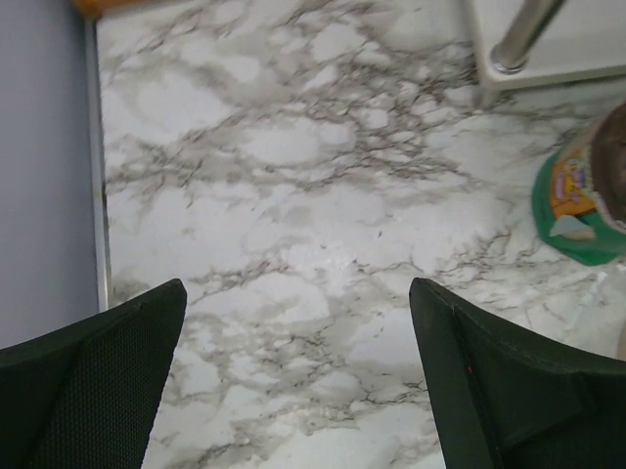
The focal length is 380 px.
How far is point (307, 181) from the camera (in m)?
0.38
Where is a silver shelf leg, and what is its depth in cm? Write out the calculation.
Location: (510, 56)
Opposite edges: (512, 23), (537, 39)
Size in the image = √((537 - 512)² + (39 - 23)²) = 30 px
Physical size ≈ 2.2 cm
Distance = focal length · physical size / size in the image = 380 · 2.2 / 30 = 27.9 cm
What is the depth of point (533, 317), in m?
0.34
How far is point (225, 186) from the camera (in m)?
0.39
